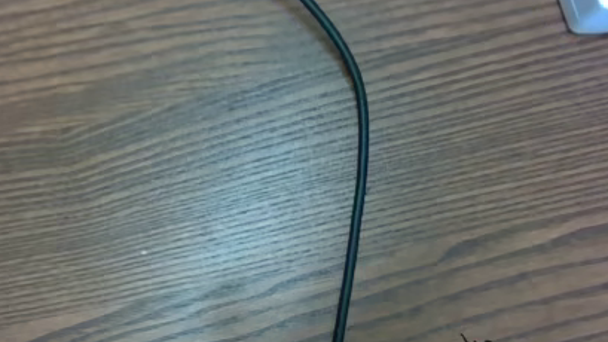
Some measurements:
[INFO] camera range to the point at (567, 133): 22.9 centimetres.
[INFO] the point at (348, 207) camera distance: 22.3 centimetres.
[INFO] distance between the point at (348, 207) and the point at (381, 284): 3.7 centimetres.
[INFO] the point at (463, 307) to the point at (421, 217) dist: 4.2 centimetres.
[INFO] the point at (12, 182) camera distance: 22.4 centimetres.
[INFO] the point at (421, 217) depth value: 22.2 centimetres.
